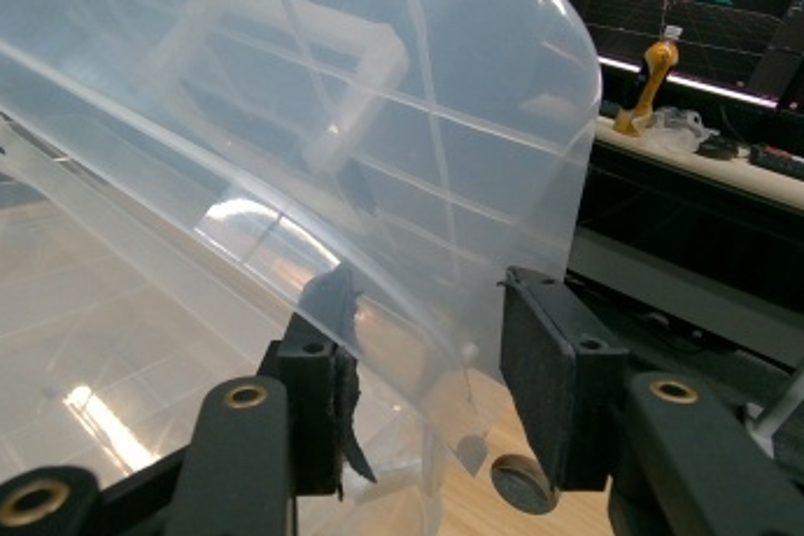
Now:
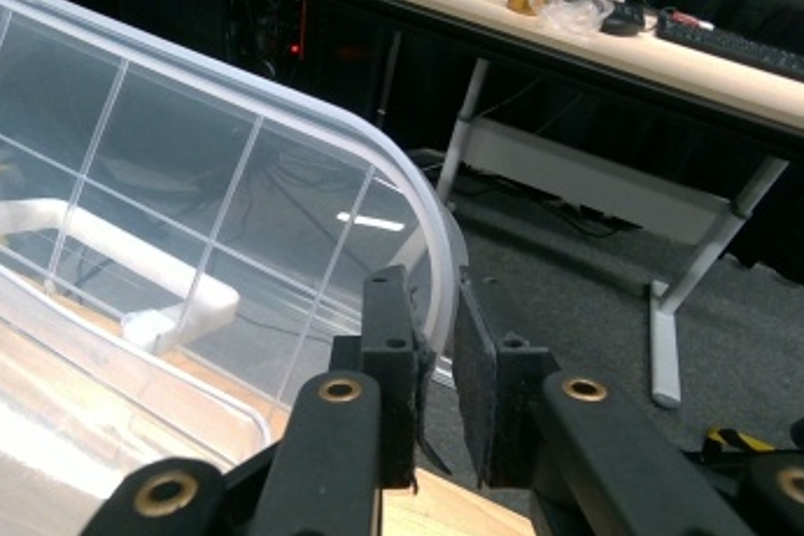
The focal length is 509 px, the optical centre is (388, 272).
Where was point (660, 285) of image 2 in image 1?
[755, 408]
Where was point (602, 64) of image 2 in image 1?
[701, 175]
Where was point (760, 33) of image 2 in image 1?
out of view
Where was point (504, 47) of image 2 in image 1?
[613, 156]
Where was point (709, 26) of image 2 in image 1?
[802, 160]
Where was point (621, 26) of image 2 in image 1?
[715, 151]
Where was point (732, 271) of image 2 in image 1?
out of view
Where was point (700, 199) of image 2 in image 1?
[798, 320]
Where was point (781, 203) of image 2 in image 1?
out of view
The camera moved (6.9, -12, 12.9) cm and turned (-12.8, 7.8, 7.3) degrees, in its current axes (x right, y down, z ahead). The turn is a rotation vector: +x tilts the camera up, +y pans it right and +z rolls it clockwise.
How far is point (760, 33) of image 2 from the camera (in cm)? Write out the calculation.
Match in image 1: out of view, so can't triangulate
Depth ~ 112.6 cm
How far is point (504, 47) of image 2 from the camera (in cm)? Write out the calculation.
Match in image 1: (613, 156)
Lens distortion: small
Without the rotation = (613, 156) rotated by (12.8, -7.8, -7.3) degrees = (525, 12)
Parallax in y = 12 - 47 = -35 px
Pixels from centre = 12 - 272 = -260 px
Depth = (focal length * move down - pixels from centre * move ahead) / parallax = (509 * (-12) - (-260) * 12.9) / (-35) = (-6108 - (-3354)) / (-35) = -2754 / (-35) = 78.7 cm
